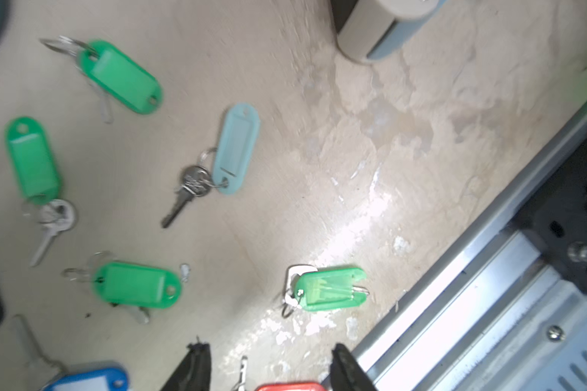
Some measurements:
- My camera shows the green key fob at (28, 149); should I move up or down in this frame to point straight at it?
- Up.
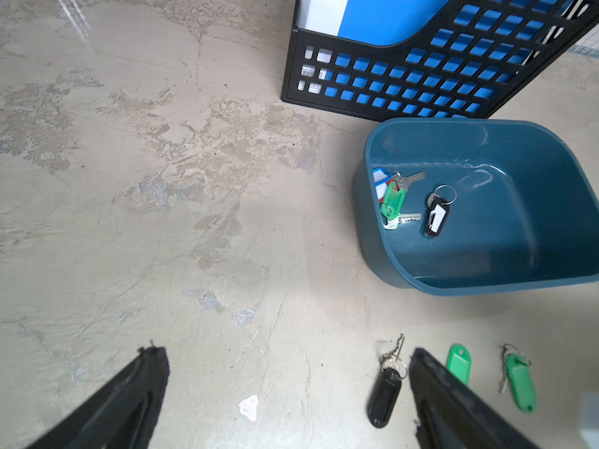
- My camera shows the green key fob at (517, 363); should I move up or down in this frame to point straight at it?
- Down.
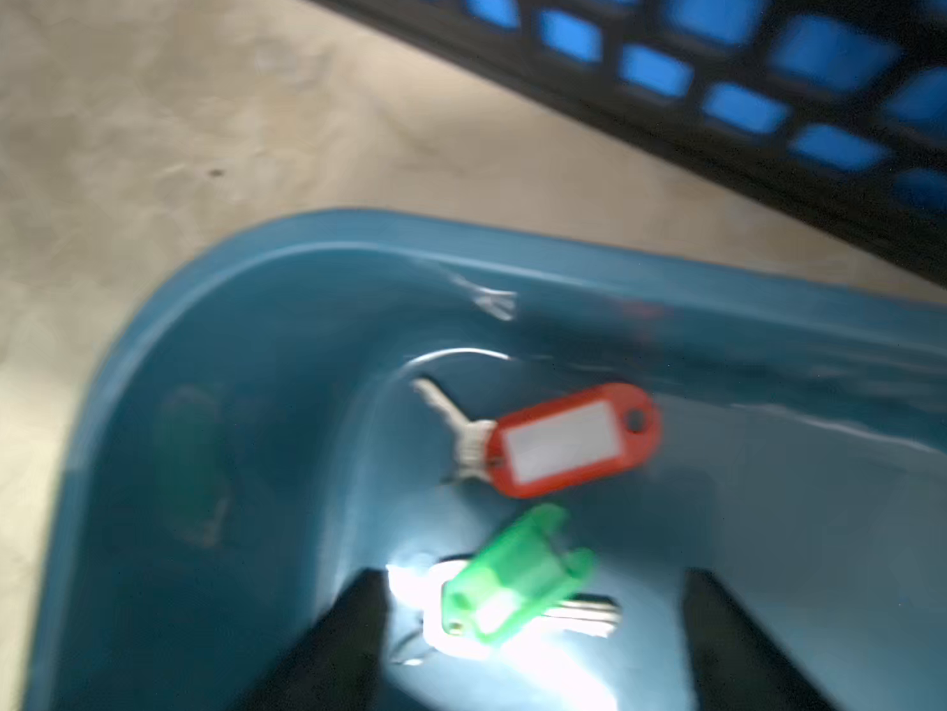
- My camera shows the red-tagged key at (589, 435); should I move up or down in this frame to point straight at it?
- Up.
